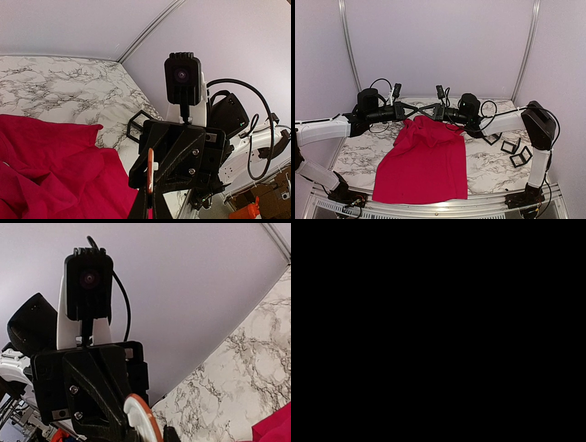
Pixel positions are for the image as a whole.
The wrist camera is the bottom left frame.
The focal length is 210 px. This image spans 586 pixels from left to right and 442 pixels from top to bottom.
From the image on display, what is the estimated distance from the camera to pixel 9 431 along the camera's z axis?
3.088 meters

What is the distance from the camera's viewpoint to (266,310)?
0.492 metres

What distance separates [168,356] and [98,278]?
1.775 feet

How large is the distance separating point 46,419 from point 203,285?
1.865 feet

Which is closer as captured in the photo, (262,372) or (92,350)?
(92,350)

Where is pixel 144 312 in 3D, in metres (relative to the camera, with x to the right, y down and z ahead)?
(-0.004, -0.060, 0.626)

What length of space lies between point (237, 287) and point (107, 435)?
62.7 cm

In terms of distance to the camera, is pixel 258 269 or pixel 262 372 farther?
pixel 258 269

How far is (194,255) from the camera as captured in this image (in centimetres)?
58.6

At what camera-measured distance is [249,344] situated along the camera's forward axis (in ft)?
1.534

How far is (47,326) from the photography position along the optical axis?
217 mm

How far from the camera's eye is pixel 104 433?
0.381 ft

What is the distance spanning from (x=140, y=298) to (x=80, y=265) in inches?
18.95

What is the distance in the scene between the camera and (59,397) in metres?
0.160

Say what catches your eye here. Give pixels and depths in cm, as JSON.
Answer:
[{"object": "brooch", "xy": [145, 434], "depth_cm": 8.1}]

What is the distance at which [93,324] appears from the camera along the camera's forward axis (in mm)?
167

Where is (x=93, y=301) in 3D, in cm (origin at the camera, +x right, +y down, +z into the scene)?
(-3.9, -2.3, 15.2)

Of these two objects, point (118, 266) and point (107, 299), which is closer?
point (107, 299)
